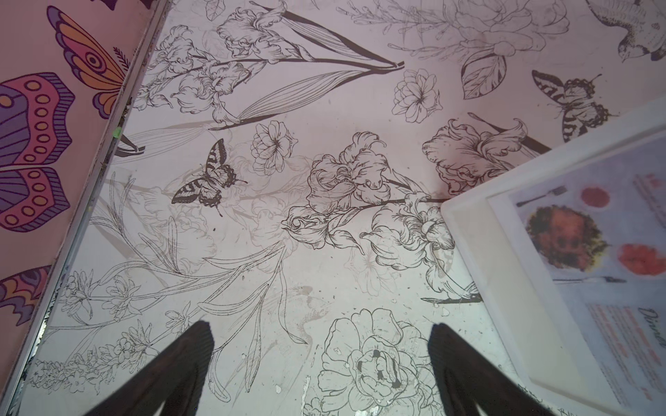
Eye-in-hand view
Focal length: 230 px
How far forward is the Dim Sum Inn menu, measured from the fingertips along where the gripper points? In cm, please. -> about 5.4 cm
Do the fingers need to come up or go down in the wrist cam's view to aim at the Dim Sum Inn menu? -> up
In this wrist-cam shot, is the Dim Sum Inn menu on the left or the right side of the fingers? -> right
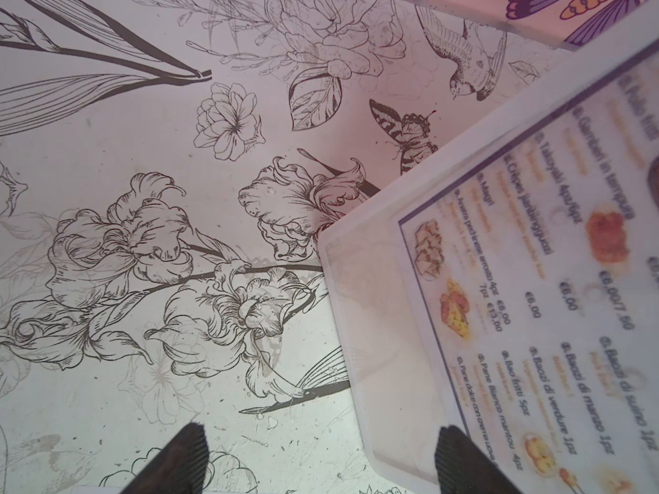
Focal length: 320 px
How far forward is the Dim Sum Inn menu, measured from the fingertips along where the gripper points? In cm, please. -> about 3.0 cm
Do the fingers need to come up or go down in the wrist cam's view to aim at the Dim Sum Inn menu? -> up
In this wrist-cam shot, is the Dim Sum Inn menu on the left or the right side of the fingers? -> right
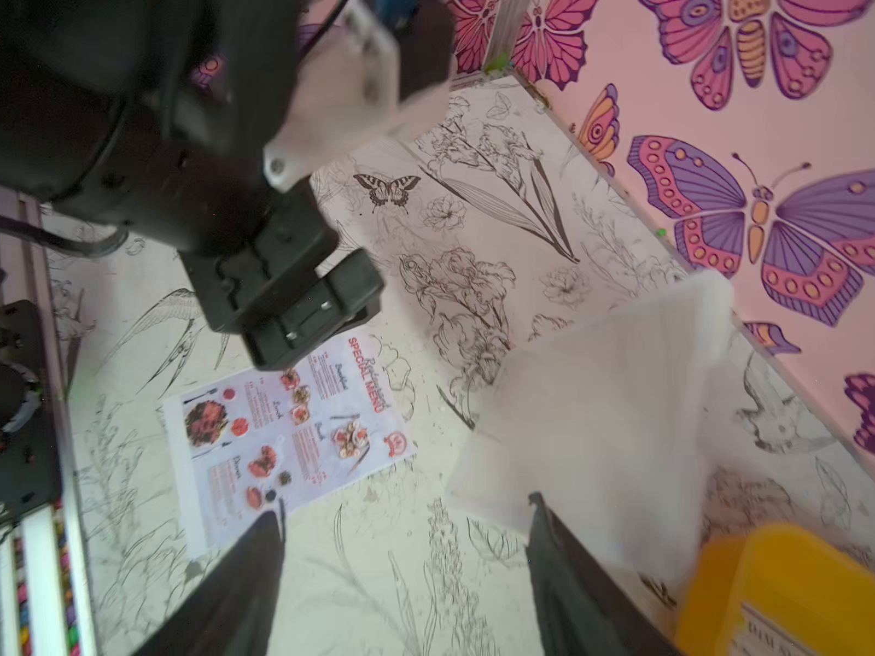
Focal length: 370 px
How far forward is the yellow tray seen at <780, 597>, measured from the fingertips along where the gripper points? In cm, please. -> about 13.4 cm
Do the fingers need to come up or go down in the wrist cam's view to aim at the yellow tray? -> down
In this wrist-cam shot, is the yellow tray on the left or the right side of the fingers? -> right
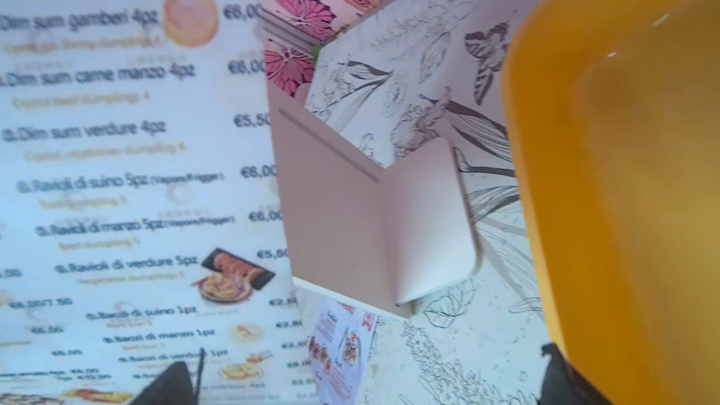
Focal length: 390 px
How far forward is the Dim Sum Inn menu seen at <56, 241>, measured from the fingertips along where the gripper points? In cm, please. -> about 2.0 cm
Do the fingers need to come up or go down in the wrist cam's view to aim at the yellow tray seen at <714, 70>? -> up
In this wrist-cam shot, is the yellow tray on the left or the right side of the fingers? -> right
